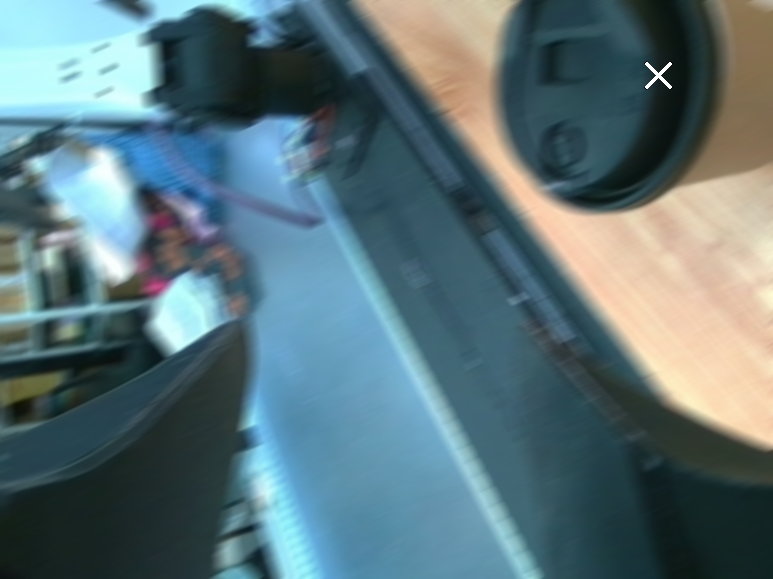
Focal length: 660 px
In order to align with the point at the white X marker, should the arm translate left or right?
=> right
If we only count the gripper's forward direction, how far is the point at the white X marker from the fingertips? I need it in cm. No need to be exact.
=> 9 centimetres
